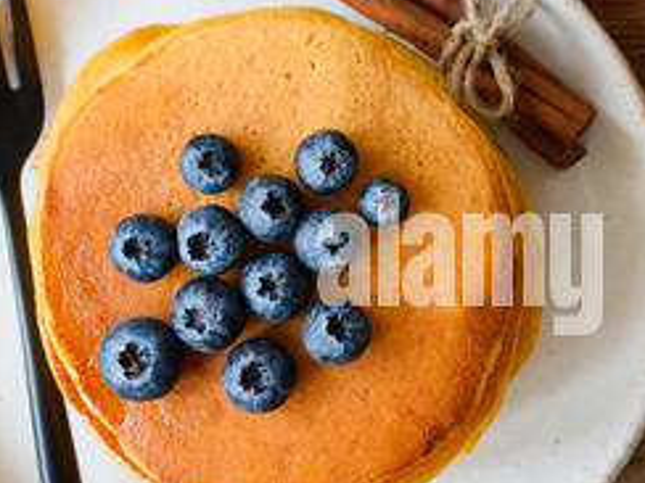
**Question:** Could you tell me the width of the pile of blueberry near (260, 275) in centimetres? Tell me briefly.
**Answer:** About 7.3 centimetres across.

**Question:** What's the depth of the twine bow near (487, 40) in this frame in centimetres? Tell me briefly.
**Answer:** 37.6 centimetres from the camera.

